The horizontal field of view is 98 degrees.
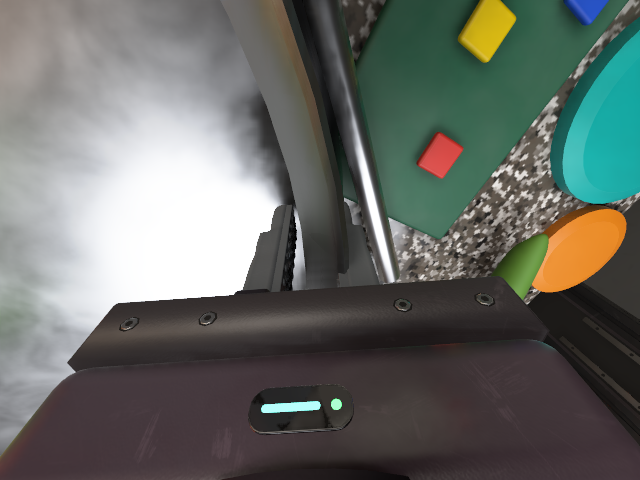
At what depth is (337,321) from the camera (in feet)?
0.22

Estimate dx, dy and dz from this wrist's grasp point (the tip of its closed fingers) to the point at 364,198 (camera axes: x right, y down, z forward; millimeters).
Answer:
(31, -12, 1)

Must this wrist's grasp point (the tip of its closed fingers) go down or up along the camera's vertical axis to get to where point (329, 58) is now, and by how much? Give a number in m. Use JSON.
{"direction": "up", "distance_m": 0.069}

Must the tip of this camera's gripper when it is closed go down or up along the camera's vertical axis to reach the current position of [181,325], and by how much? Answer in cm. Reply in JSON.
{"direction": "down", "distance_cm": 3.5}

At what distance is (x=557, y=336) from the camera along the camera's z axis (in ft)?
1.96

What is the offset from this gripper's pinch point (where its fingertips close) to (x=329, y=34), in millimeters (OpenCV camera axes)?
(8, -75, -44)

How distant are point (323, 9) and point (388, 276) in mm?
156

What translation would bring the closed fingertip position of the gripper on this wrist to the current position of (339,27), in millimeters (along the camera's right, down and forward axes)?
(13, -78, -45)

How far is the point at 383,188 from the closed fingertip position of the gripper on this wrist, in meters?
0.05

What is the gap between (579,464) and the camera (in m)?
0.04

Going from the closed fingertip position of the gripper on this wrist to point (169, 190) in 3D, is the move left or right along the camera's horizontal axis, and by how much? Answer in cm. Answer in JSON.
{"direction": "left", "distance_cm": 8.0}

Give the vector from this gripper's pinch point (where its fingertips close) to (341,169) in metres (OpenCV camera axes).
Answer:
(0.017, -0.029, 0.002)

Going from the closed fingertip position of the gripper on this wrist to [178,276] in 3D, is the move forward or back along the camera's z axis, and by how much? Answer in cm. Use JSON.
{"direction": "forward", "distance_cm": 2.2}

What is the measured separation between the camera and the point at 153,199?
0.16 metres

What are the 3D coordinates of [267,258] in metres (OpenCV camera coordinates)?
(-0.022, 0.008, 0.114)

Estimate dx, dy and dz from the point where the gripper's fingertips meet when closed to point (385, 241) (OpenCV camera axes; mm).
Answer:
(47, 14, 18)

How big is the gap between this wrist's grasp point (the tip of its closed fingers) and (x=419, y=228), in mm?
86

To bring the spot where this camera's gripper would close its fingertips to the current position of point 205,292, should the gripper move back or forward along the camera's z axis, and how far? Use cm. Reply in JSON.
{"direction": "forward", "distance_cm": 3.3}
